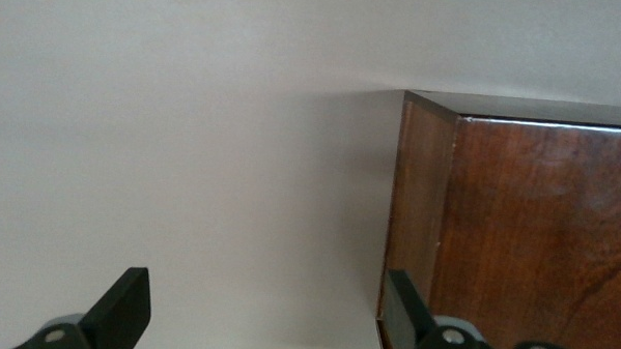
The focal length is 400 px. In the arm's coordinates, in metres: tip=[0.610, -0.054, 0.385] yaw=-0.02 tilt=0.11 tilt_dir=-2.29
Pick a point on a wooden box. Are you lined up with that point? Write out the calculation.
Wooden box: pixel (504, 225)
Where the gripper would land: (306, 134)
Offset right in the image: about 0.176 m
Offset up in the image: about -0.043 m
Image right, in the arm's axes = (cos(yaw), sin(yaw)) = (cos(-0.02), sin(-0.02)) = (1.000, -0.020)
Image up, in the arm's axes = (-sin(yaw), cos(yaw)) = (0.020, 1.000)
Move = offset right * image right + offset up * image up = 0.176 * (1.000, -0.020) + (-0.043) * (0.020, 1.000) = (0.175, -0.047) m
Goal = tip + move = (0.610, -0.054) + (0.175, -0.047) = (0.785, -0.101) m
Distance to move = sqrt(0.175^2 + (-0.047)^2) = 0.181 m
Lined up (within 0.02 m)? 0.181 >= 0.02, so no
